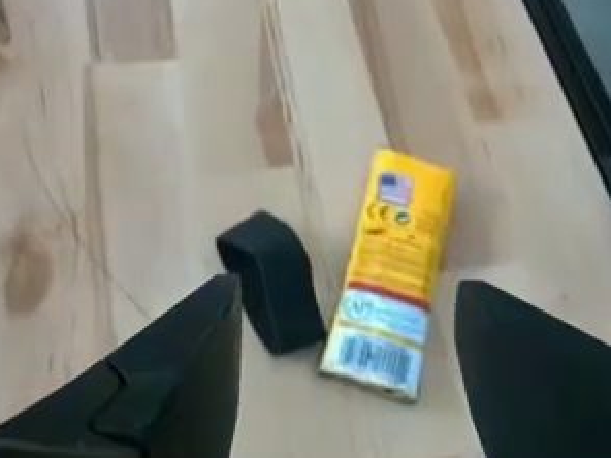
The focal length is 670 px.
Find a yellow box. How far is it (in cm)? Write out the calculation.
Pixel: (391, 271)
Edge pixels: (349, 262), (433, 283)
Apparent size = √((433 − 349)² + (283 − 262)²) = 87 px
Physical size ≈ 3.2 cm
Depth = focal length × physical size / apparent size = 670 × 3.2 / 87 = 24.6 cm
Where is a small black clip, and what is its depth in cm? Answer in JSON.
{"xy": [273, 279], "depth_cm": 24.0}
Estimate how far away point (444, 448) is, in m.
0.239
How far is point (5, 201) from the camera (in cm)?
26.9
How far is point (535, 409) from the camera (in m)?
0.080
